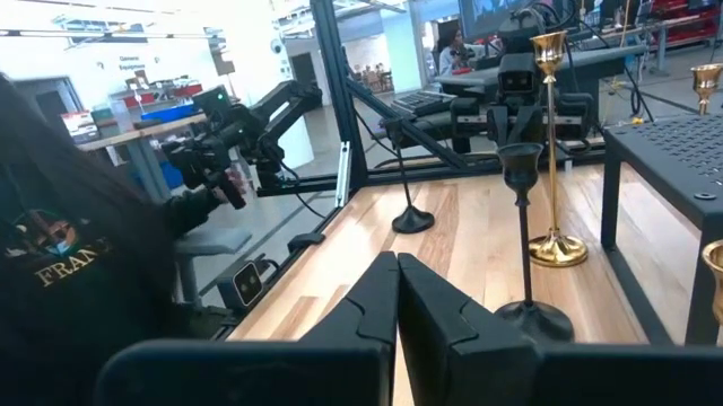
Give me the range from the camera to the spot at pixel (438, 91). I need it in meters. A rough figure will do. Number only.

1.2

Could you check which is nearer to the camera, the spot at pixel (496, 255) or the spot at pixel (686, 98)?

spot at pixel (496, 255)

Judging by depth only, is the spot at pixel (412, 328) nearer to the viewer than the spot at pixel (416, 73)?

yep

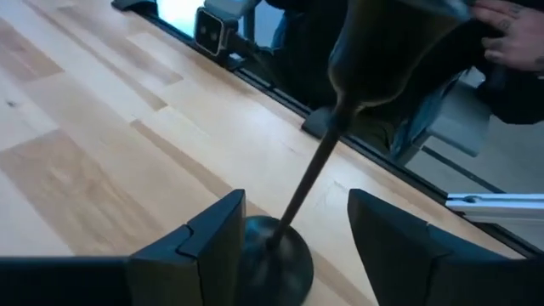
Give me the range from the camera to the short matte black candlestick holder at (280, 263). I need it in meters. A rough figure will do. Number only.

0.2

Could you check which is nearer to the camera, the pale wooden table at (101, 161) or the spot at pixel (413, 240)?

spot at pixel (413, 240)

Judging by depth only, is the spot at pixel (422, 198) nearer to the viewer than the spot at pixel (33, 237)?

nope

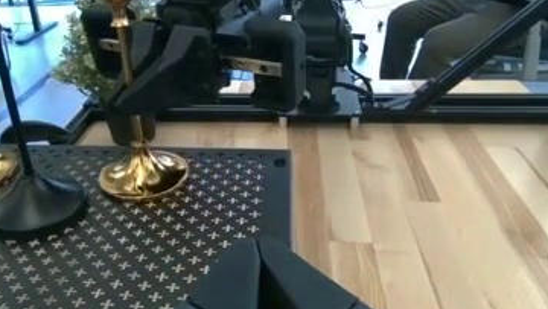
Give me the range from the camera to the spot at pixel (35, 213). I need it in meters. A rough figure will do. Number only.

0.3

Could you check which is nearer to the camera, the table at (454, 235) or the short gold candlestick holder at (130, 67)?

short gold candlestick holder

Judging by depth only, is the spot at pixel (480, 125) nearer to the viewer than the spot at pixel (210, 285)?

nope

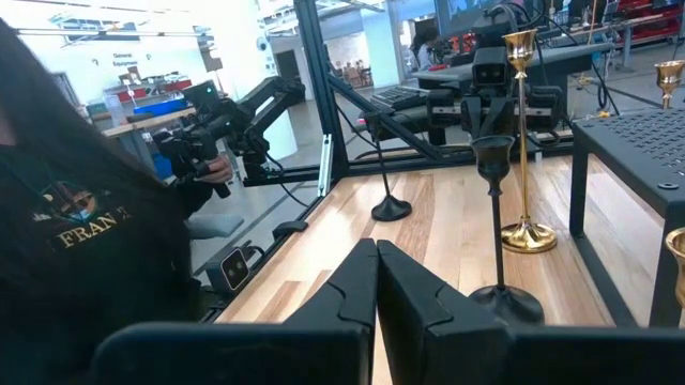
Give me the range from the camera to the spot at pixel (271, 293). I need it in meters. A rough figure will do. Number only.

0.4

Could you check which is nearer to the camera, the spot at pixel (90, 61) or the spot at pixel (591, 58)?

spot at pixel (591, 58)

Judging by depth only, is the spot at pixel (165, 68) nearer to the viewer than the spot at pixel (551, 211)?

nope

